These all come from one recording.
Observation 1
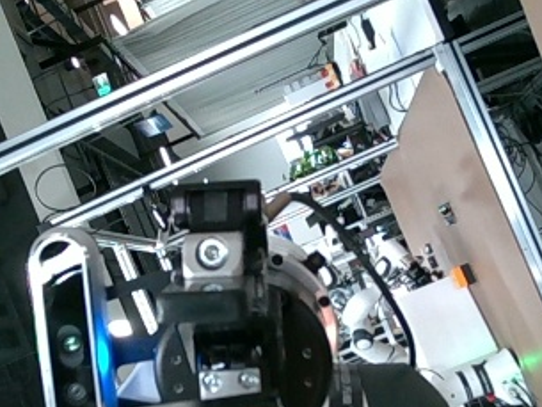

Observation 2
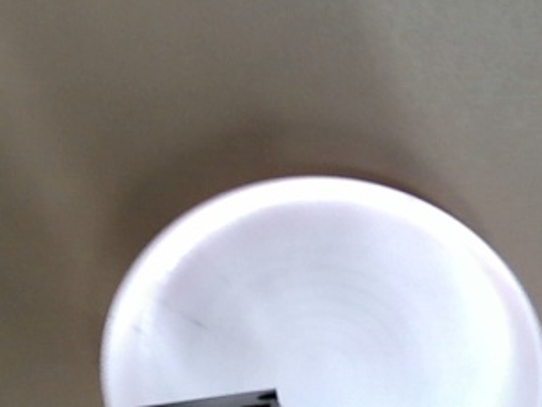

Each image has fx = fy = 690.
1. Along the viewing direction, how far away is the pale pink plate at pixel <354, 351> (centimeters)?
28.9
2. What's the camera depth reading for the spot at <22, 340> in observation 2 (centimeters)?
31.3
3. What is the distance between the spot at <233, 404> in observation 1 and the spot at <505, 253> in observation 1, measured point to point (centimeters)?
196.4
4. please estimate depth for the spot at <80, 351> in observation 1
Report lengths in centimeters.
25.9
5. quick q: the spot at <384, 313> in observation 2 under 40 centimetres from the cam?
Yes.
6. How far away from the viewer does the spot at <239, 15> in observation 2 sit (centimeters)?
27.0
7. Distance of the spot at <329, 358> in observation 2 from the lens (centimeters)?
29.1
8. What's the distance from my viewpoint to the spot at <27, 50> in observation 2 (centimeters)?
28.3
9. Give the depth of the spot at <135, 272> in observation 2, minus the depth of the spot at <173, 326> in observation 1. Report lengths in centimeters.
4.8
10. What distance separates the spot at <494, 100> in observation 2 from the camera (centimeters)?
26.5
